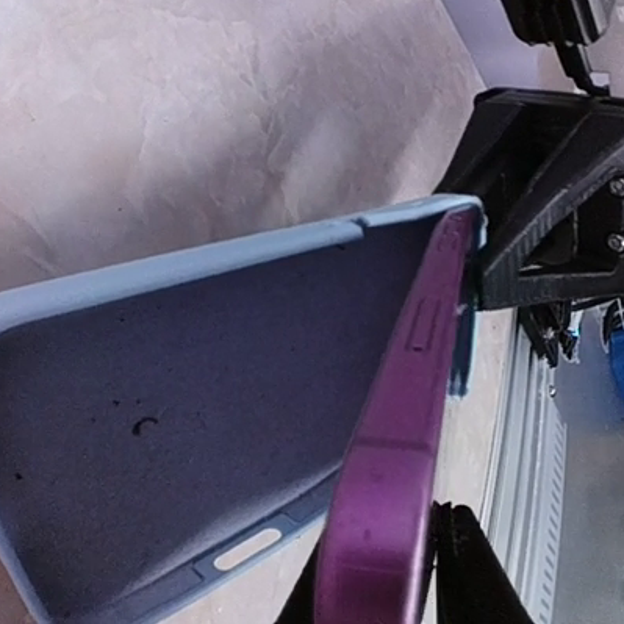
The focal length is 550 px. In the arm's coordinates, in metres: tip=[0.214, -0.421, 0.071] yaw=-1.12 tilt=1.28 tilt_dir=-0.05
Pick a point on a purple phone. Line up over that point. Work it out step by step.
Purple phone: at (374, 543)
Going straight down, the gripper lands at: (244, 528)
Error right in the picture ≈ -0.041 m, after correcting for the viewing angle (in raw pixels, the point is right of the landing spot)
Error up in the picture ≈ -0.004 m
Picture right, in the arm's axes = (cos(yaw), sin(yaw)) = (cos(-1.12), sin(-1.12)) = (0.436, -0.900)
Picture up, in the arm's axes = (-sin(yaw), cos(yaw)) = (0.900, 0.436)
Move = error right × picture right + error up × picture up = -0.041 × (0.436, -0.900) + (-0.004) × (0.900, 0.436) = (-0.021, 0.035) m
Target = tip + move = (0.214, -0.421) + (-0.021, 0.035) = (0.193, -0.386) m
Distance to move = √((-0.021)² + 0.035²) = 0.041 m
Lined up before the move (within 0.02 m)? 0.041 ≥ 0.02, so no
